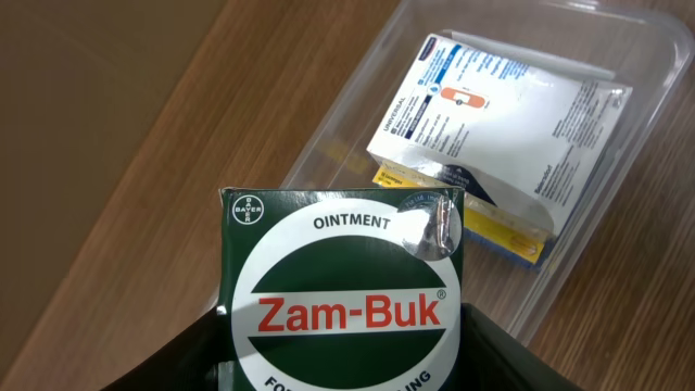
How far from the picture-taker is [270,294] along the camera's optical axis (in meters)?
0.081

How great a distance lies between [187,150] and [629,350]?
394mm

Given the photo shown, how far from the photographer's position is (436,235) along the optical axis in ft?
0.285

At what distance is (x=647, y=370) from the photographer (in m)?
0.187

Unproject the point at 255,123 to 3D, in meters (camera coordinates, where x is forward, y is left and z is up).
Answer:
(0.345, 0.091, 0.072)

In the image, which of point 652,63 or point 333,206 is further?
point 652,63

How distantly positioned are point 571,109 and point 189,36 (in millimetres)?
398

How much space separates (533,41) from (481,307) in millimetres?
198

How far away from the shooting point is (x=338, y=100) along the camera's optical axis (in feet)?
1.031

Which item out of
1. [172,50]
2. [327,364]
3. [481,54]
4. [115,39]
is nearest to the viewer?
[327,364]

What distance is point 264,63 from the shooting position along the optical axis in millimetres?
364

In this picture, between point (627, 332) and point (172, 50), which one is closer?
point (627, 332)

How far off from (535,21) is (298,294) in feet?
0.937

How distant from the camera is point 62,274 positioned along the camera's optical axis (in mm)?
385

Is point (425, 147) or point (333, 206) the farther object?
point (425, 147)

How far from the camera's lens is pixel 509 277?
224 millimetres

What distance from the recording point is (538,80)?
17.5cm

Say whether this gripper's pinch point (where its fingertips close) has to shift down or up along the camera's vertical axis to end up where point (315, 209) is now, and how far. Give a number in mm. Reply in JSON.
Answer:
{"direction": "up", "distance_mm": 31}

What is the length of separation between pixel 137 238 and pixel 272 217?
34.7 centimetres

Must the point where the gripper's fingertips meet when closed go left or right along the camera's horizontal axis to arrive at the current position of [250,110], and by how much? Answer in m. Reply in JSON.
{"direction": "left", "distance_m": 0.098}

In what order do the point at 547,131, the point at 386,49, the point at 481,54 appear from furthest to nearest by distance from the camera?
the point at 386,49, the point at 481,54, the point at 547,131

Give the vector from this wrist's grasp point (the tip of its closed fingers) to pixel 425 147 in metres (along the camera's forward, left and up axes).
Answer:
(0.093, -0.042, 0.060)

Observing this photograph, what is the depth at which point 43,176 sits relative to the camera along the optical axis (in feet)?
1.106

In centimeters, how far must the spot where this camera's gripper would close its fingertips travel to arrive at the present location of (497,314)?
16.3

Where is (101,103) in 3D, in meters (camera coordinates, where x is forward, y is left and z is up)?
(0.354, 0.251, 0.094)

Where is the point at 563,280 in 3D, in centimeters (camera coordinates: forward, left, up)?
(21.3, -13.0, -5.1)

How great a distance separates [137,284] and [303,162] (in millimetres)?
209
